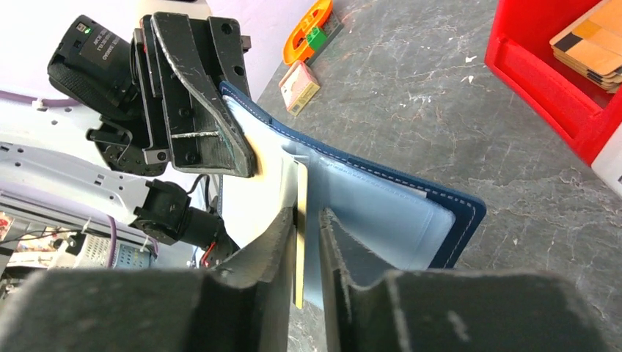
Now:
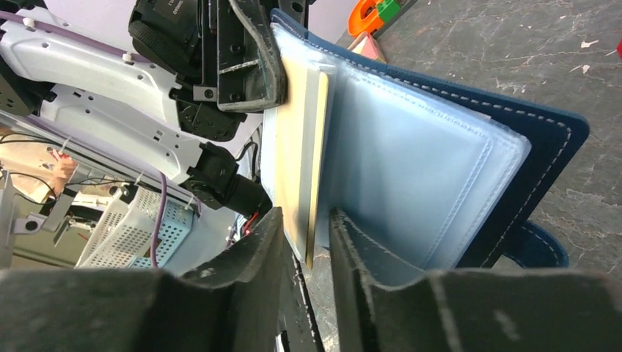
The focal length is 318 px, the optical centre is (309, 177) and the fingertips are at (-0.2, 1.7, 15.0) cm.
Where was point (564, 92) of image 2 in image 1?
[458, 99]
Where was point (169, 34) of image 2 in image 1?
[96, 79]
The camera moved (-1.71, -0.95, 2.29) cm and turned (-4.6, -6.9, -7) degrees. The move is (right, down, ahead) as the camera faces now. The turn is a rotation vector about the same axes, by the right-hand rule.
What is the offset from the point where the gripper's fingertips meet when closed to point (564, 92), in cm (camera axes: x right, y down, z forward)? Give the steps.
Match in image 1: (458, 99)
Lens distortion: small
With the camera's turn undone = (458, 99) rotated by (4.6, 6.9, 7) degrees = (523, 88)
Parallax in x = 523 - 564 = -41 px
Pixels from centre = 523 - 309 = 214 px
Depth = (focal length × move right - pixels from centre × move ahead) / parallax = (318 × (-1.71) - 214 × 2.29) / (-41) = (-543.78 - 490.06) / (-41) = -1033.84 / (-41) = 25.2 cm
Right of the camera ≈ 20.5 cm
Down from the camera ≈ -6.7 cm
Offset = (right, down, depth) - fingertips = (20.5, -6.7, 25.2) - (-0.2, 1.7, 15.0) = (20.7, -8.4, 10.2) cm
Between the fingers? no
